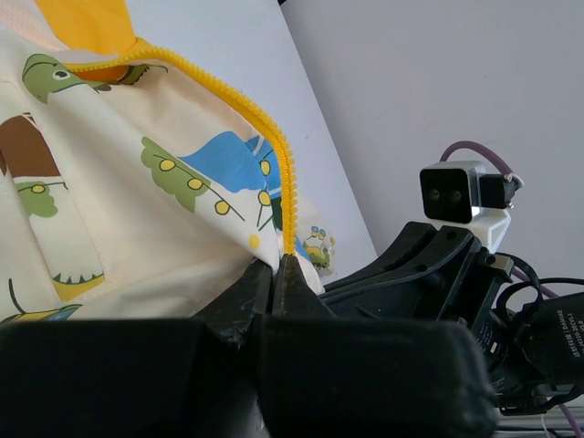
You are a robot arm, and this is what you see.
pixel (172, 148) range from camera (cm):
16.0
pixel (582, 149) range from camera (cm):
59.9
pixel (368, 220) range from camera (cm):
81.6
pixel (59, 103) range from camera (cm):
15.8
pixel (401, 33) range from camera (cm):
71.8
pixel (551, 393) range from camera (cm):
27.0
